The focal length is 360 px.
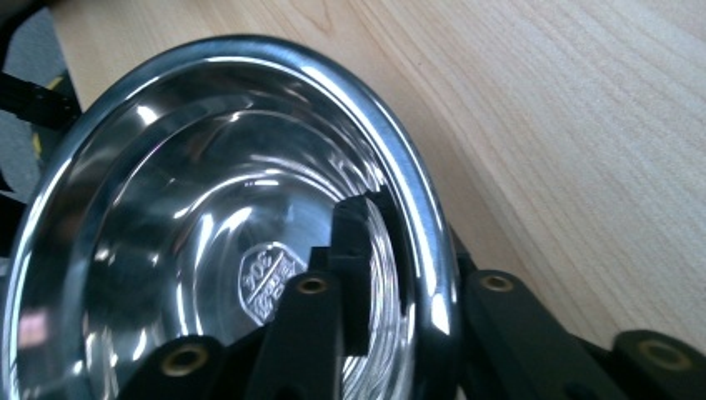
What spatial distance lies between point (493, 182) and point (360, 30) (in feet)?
0.248

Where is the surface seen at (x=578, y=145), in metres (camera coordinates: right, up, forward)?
(0.065, 0.015, 0.103)

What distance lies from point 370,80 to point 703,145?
97 millimetres

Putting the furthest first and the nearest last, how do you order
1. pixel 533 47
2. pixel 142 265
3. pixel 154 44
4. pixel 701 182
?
pixel 154 44 → pixel 142 265 → pixel 533 47 → pixel 701 182

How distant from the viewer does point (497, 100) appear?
0.373 ft

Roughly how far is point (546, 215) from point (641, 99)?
41mm

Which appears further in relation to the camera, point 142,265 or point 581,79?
point 142,265

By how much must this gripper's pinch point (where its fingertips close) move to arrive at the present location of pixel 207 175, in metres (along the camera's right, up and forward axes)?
(-0.062, 0.015, 0.020)

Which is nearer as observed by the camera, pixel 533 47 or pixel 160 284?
pixel 533 47

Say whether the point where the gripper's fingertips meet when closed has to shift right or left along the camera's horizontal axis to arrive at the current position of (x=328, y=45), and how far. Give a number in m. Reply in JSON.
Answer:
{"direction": "left", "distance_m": 0.018}

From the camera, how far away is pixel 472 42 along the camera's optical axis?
0.394 ft

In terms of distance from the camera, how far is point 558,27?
111 millimetres

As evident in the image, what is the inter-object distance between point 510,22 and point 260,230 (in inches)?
4.21

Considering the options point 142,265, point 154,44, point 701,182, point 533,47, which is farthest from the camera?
point 154,44

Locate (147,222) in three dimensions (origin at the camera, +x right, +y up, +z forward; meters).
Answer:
(-0.078, -0.009, 0.137)

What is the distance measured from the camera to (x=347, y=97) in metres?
0.080

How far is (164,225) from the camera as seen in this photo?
0.454ft

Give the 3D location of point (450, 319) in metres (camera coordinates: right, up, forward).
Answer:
(0.018, -0.022, 0.066)

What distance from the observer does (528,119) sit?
109 mm

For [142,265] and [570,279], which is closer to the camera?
[570,279]

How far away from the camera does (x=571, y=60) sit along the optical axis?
108mm

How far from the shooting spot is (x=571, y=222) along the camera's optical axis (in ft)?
0.330

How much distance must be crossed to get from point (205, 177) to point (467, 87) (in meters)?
0.097

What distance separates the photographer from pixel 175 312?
0.135 m

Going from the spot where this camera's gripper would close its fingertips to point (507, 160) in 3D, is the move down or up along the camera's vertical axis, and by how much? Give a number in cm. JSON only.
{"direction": "up", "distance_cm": 1.8}

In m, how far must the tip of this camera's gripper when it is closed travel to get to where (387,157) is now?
0.041
